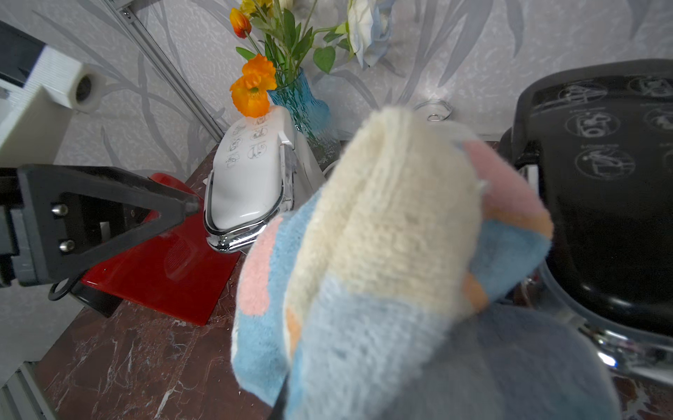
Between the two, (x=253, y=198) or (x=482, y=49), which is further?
(x=482, y=49)

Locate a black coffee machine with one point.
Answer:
(612, 199)

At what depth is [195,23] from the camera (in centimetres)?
56.1

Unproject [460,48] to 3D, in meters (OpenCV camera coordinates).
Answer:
(0.226, -0.262, 0.407)

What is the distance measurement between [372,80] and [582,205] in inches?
18.30

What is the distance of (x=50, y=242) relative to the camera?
14.0cm

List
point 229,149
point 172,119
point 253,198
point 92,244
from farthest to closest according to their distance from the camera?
point 172,119 > point 229,149 > point 253,198 > point 92,244

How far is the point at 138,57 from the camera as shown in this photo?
2.120 feet

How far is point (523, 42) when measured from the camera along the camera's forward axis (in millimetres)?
369

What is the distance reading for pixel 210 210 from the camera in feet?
0.802

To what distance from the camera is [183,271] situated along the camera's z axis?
15.97 inches

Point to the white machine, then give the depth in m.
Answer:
[247,182], 0.236 m

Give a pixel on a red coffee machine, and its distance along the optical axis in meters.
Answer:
[164, 269], 0.380 meters

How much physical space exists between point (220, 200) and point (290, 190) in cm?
7.2

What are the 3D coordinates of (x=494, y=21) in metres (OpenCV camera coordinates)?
(0.256, -0.273, 0.364)

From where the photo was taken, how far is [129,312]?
525 mm

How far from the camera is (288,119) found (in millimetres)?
294

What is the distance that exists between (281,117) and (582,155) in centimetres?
26.7

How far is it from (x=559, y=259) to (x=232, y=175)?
0.259 metres

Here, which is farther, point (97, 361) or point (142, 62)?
point (142, 62)
